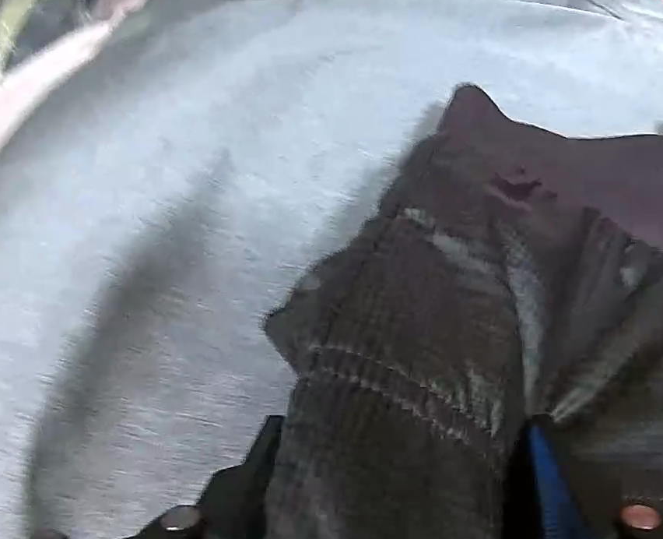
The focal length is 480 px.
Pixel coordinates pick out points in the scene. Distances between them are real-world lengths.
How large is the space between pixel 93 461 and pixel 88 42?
36.4 cm

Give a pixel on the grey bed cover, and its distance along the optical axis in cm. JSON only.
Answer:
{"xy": [112, 251], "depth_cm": 19.6}

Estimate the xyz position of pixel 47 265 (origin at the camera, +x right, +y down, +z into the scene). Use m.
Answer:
(-0.135, -0.004, 0.196)

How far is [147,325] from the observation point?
173mm

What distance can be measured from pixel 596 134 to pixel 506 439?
22.5 centimetres

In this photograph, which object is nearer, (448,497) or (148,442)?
(448,497)

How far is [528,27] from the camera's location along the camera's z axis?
330 mm

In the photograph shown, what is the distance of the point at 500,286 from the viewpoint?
0.132 metres

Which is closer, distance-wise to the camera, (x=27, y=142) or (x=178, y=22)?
(x=27, y=142)

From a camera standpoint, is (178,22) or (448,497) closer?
(448,497)

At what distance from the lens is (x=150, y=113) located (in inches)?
10.05

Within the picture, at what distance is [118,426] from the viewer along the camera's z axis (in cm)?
15.1

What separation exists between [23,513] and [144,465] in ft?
0.192

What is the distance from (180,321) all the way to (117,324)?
1.09 inches

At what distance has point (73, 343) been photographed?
0.171 m

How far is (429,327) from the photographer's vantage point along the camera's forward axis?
11.4 cm

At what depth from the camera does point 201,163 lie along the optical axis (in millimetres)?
224

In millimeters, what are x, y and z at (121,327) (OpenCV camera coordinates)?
(-83, 21, 173)
